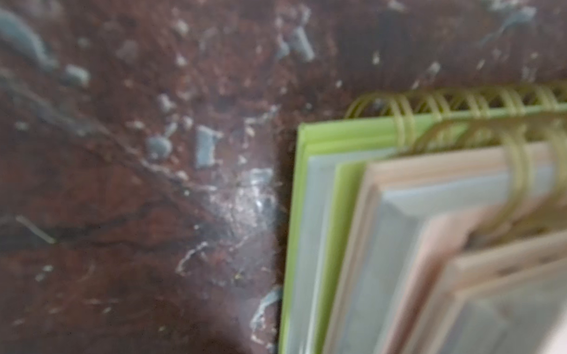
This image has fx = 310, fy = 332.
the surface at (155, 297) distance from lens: 6cm.
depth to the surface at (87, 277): 6cm.
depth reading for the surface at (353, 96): 7cm.
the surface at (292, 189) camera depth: 7cm.
